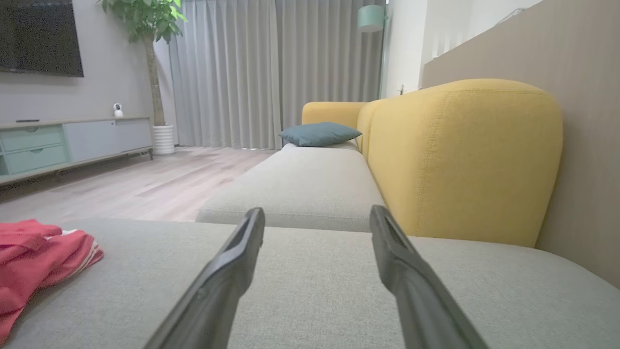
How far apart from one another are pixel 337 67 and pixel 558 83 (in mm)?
3302

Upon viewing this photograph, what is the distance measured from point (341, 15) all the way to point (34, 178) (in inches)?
145.43

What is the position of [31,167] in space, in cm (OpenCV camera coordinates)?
(-198.7, -5.1, 182.0)

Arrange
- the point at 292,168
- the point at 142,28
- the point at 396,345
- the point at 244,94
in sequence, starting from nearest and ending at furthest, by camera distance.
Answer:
the point at 396,345
the point at 292,168
the point at 142,28
the point at 244,94

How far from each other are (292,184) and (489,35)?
2.827 feet

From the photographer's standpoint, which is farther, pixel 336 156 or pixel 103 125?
pixel 103 125

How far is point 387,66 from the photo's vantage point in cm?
311.0

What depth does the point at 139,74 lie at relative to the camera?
3263mm

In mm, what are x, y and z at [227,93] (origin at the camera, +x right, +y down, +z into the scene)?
(-1189, -1162, 3879)

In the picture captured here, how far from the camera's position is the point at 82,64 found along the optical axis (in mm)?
2549

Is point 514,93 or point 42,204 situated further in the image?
point 42,204

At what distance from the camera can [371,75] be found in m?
3.614

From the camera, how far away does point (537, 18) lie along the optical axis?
2.213 ft

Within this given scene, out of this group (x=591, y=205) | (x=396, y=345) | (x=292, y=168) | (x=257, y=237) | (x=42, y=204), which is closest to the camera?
(x=257, y=237)

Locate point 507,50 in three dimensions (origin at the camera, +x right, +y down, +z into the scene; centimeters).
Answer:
(60.8, -38.3, 80.6)

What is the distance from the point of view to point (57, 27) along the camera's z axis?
2221 millimetres

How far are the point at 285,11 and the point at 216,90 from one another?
4.656 feet

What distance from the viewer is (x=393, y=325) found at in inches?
10.58

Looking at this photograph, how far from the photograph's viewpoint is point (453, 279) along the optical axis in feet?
1.147

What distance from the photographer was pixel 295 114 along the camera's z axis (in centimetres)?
385.4

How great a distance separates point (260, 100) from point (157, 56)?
1443 millimetres

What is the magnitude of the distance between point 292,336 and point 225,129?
403.0 cm

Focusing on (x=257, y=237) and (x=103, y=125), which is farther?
(x=103, y=125)
